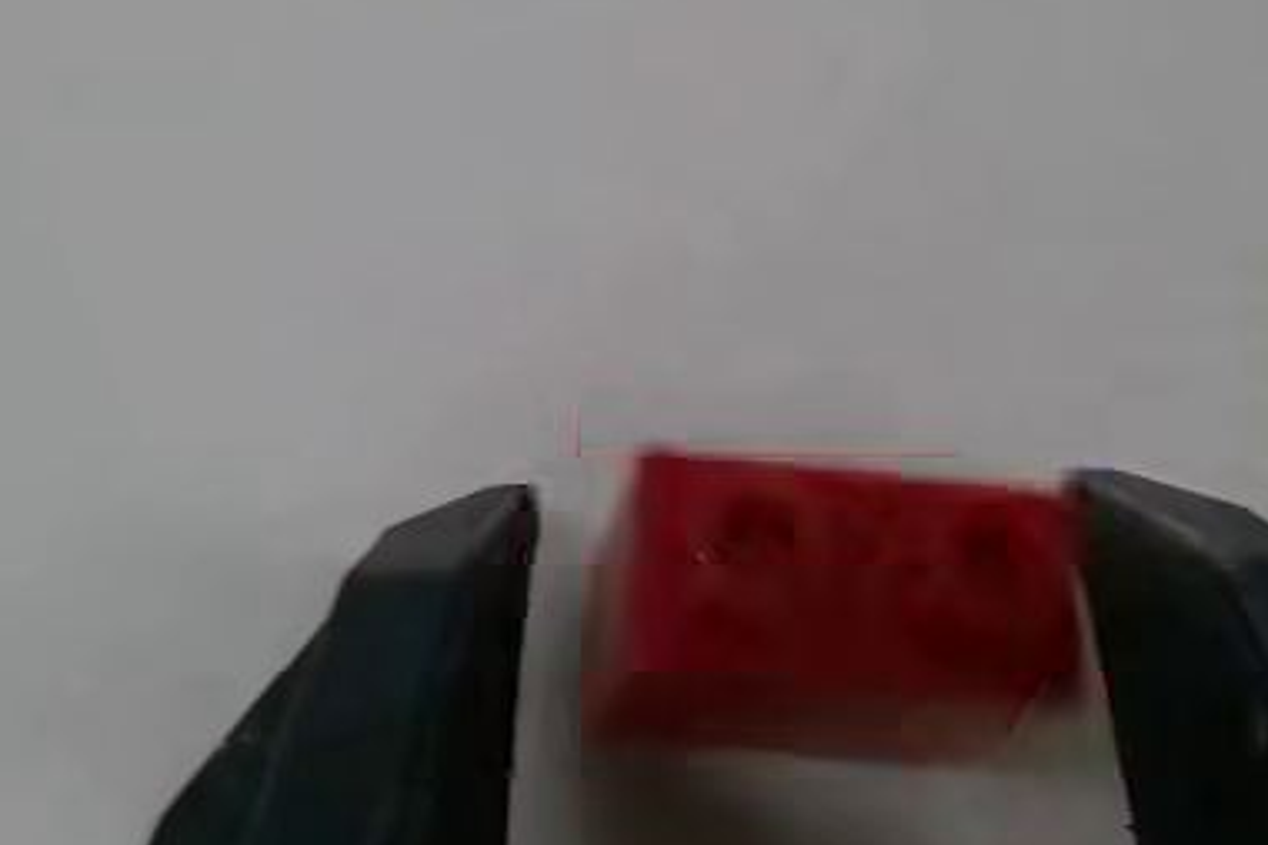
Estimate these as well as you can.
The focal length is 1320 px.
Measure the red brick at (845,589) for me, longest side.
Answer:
1.4 inches
